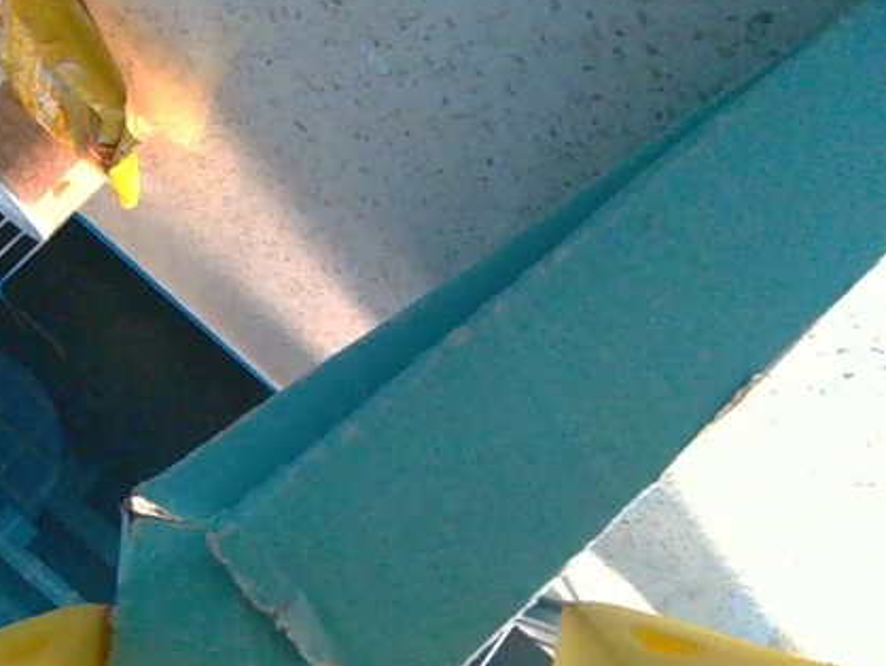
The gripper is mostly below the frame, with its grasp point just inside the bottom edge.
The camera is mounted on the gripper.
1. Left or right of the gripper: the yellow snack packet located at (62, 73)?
left
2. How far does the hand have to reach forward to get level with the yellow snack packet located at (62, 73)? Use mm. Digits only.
261
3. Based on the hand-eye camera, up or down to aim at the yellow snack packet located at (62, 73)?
up
